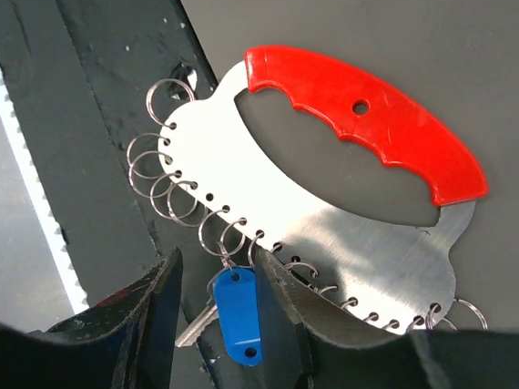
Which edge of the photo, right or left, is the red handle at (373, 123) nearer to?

right

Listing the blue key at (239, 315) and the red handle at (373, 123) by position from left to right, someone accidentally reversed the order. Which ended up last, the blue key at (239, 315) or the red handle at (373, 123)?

the blue key

